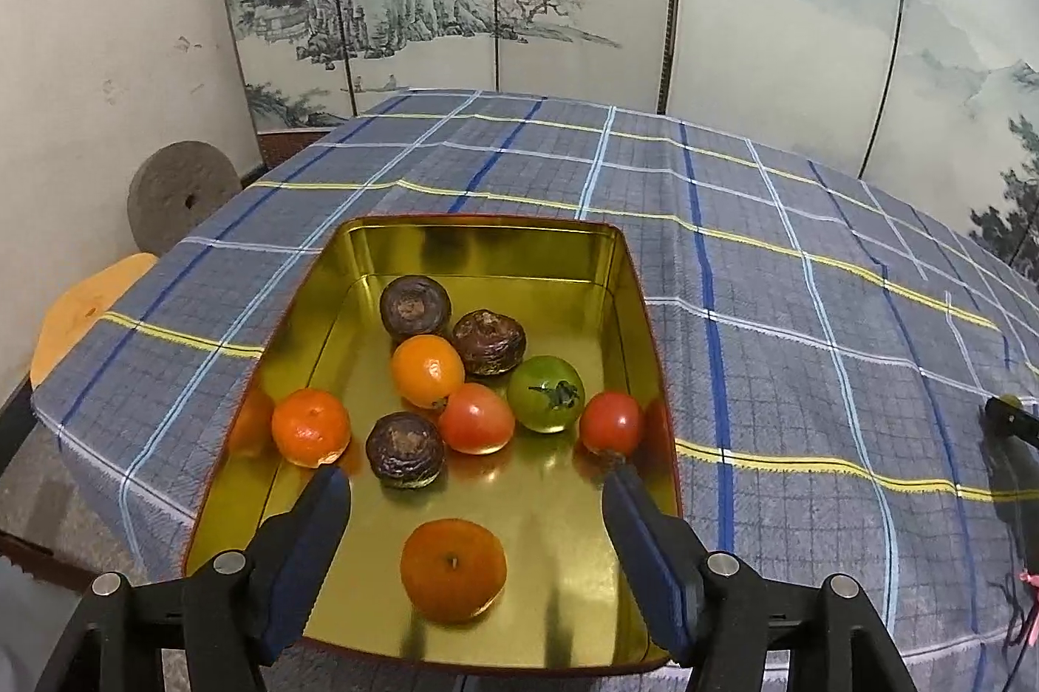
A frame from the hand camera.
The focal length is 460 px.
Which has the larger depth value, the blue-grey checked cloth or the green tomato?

The blue-grey checked cloth.

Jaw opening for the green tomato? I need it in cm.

3.4cm.

